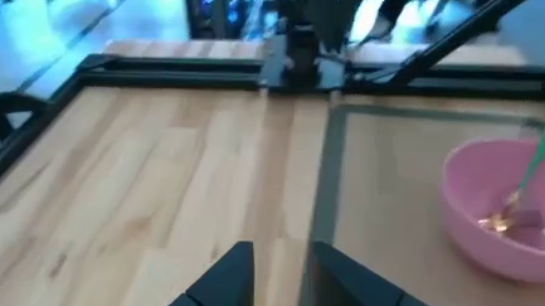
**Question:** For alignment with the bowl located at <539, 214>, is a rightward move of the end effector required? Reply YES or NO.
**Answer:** YES

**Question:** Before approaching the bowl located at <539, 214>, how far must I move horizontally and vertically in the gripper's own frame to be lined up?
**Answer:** right by 11 inches; down by 4 inches

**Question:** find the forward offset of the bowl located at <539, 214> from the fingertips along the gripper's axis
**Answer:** 11 inches

